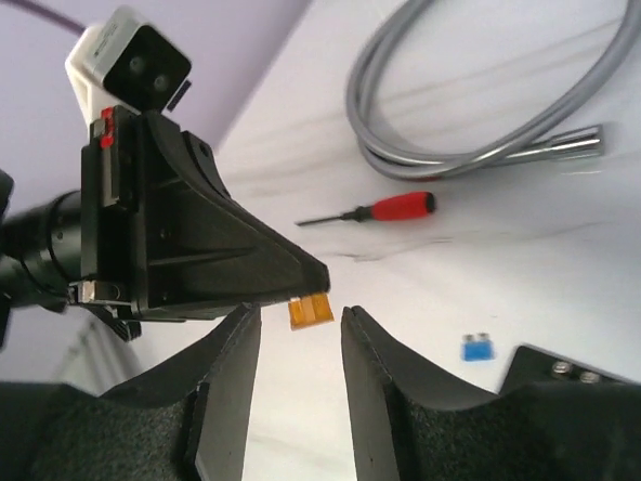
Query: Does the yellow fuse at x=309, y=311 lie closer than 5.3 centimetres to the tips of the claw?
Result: yep
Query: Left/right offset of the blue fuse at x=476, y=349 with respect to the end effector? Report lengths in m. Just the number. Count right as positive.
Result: +0.124
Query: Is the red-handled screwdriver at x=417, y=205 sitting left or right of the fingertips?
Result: right
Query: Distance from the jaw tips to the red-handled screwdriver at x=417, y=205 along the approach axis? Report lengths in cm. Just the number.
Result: 18.3
